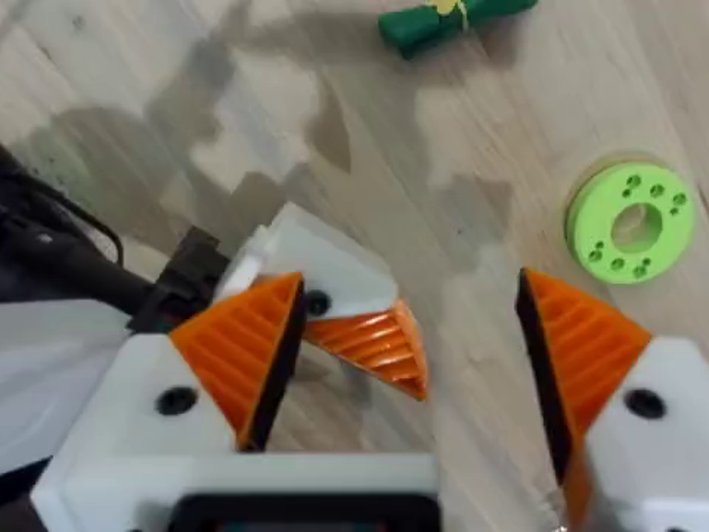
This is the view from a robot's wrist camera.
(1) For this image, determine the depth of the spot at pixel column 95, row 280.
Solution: In camera coordinates, the spot at pixel column 95, row 280 has a depth of 209 mm.
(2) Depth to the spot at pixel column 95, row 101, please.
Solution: From the lens, the spot at pixel column 95, row 101 is about 347 mm away.
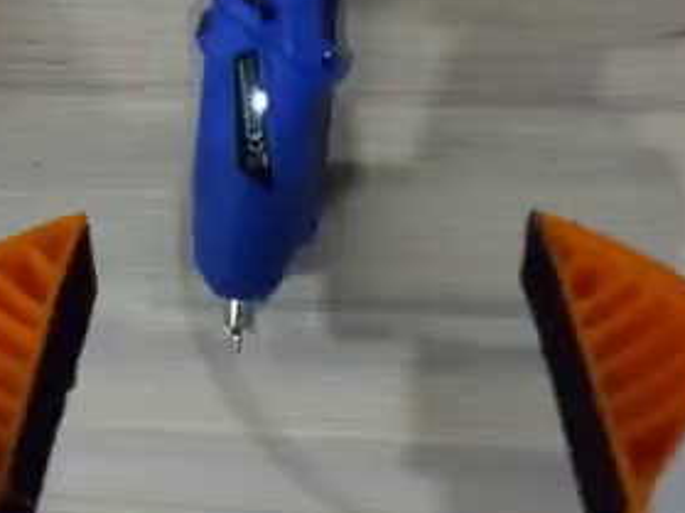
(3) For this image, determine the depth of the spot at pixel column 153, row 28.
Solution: In camera coordinates, the spot at pixel column 153, row 28 has a depth of 359 mm.
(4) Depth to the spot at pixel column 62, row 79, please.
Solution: From the lens, the spot at pixel column 62, row 79 is about 364 mm away.
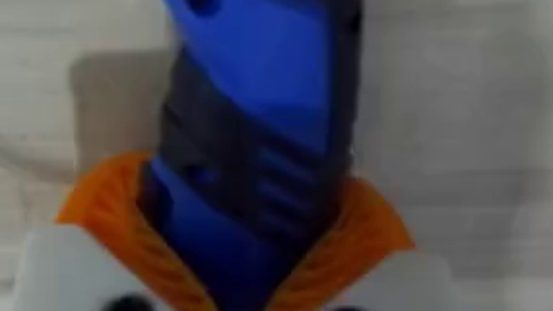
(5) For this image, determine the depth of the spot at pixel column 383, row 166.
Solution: In camera coordinates, the spot at pixel column 383, row 166 has a depth of 206 mm.
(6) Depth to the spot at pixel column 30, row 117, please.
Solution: From the lens, the spot at pixel column 30, row 117 is about 182 mm away.
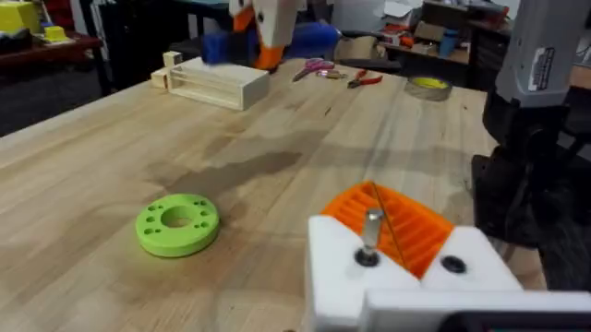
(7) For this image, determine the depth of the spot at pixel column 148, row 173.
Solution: In camera coordinates, the spot at pixel column 148, row 173 has a depth of 474 mm.
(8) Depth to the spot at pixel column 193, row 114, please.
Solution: From the lens, the spot at pixel column 193, row 114 is about 642 mm away.
